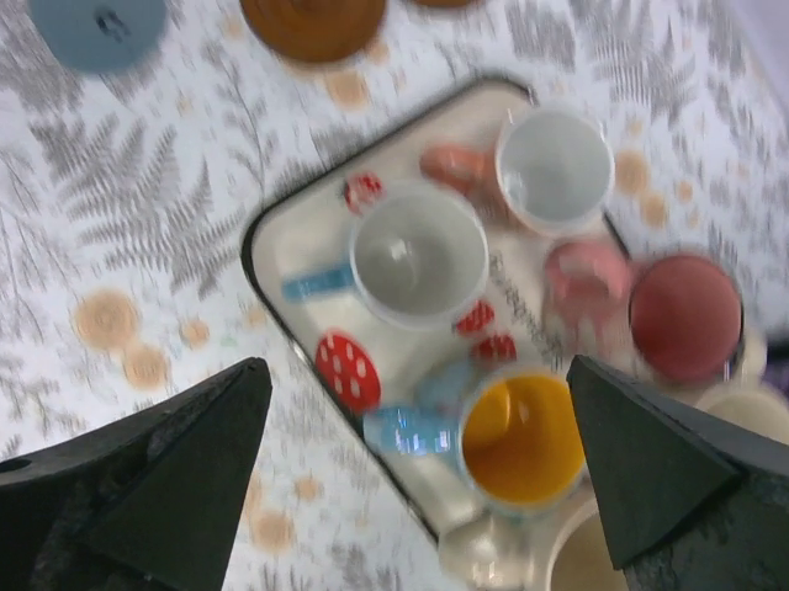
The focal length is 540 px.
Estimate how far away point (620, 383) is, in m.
0.114
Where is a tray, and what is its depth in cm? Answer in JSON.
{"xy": [295, 239], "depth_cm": 38.7}
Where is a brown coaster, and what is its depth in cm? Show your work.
Position in the image: (317, 31)
Endpoints: (254, 31), (376, 31)
Size in the image = 376 − 254 = 122 px
Physical size ≈ 8.9 cm
Distance = focal length × physical size / size in the image = 540 × 8.9 / 122 = 39.4 cm
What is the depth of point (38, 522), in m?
0.061
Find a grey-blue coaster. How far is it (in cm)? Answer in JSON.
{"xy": [102, 33], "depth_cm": 36.1}
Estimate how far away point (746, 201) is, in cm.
49.4
